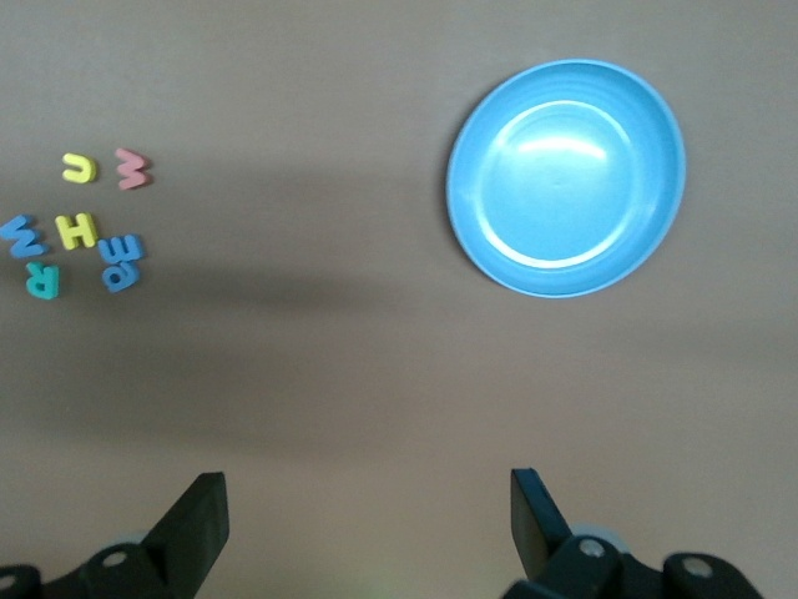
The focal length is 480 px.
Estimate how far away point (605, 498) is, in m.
0.529
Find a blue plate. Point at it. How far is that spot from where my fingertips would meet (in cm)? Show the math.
Where the fingertips would meet: pixel (370, 477), depth ≈ 16.4 cm
Blue plate: pixel (566, 177), depth ≈ 42.4 cm
Ahead = object depth - fingertip depth = 42.4 - 16.4 = 26.0 cm
Right of the fingertips ≈ 15.6 cm
Down from the fingertips ≈ -16.9 cm
Total distance = √(ahead² + right² + down²) = √(26.0² + 15.6² + (-16.9)²) = 34.7 cm
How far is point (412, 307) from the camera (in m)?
0.470
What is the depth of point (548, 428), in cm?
50.6
